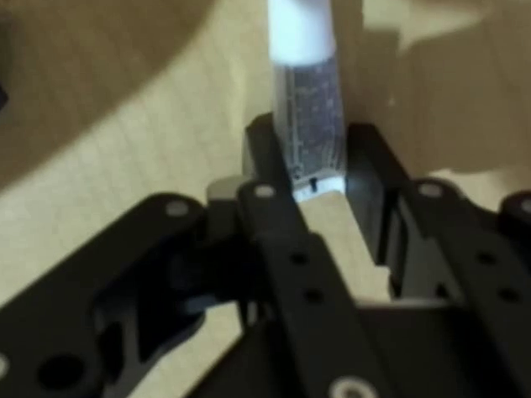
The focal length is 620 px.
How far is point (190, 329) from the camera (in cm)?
12.2
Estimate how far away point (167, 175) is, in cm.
17.6
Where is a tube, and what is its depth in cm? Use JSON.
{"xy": [307, 81], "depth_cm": 15.2}
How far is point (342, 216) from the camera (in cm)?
17.9
